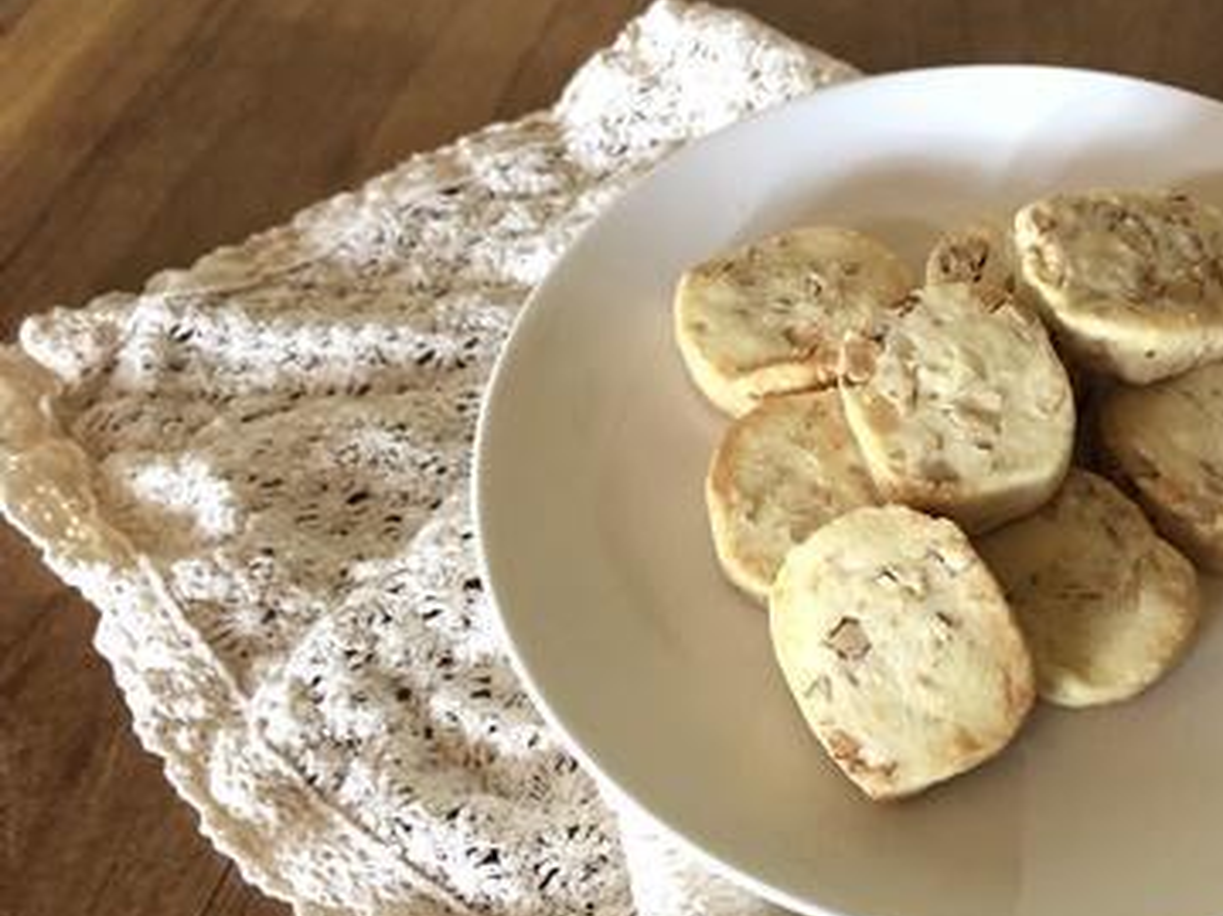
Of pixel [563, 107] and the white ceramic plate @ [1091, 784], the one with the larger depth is pixel [563, 107].
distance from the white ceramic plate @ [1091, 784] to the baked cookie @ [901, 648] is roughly 46mm
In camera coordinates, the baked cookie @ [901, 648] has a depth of 442mm.
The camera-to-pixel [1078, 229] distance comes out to 488mm.
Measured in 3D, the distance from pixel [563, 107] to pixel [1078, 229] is 168mm.
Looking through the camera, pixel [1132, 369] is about 481mm away.
